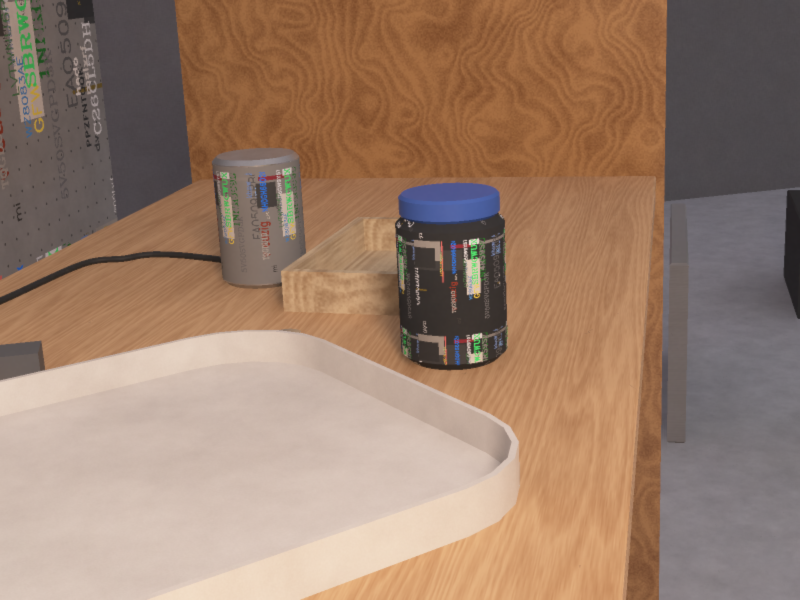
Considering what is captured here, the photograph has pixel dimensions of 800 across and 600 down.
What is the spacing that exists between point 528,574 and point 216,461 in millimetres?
208

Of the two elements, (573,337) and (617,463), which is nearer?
(617,463)

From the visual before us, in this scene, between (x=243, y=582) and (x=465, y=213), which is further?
(x=465, y=213)

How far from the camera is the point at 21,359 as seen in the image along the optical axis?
0.808 metres

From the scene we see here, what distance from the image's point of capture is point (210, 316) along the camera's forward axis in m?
0.949

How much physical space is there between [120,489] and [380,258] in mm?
495

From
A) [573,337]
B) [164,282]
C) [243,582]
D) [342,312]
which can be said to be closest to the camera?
[243,582]

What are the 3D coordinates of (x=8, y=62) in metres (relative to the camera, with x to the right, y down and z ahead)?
(-0.439, -0.266, 1.348)

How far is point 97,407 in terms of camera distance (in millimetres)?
755

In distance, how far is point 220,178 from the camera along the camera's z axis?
3.295ft

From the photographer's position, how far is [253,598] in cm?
50.8

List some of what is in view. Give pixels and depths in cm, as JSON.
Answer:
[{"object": "jar", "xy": [451, 275], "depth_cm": 77.5}]

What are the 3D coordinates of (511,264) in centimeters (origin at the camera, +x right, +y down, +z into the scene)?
(9.8, -3.1, 106.1)

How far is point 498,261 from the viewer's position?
789 mm

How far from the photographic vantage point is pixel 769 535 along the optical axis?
2057 mm

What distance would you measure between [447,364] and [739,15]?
419.5 centimetres

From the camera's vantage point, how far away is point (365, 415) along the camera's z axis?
720 millimetres

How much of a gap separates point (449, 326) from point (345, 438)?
132mm
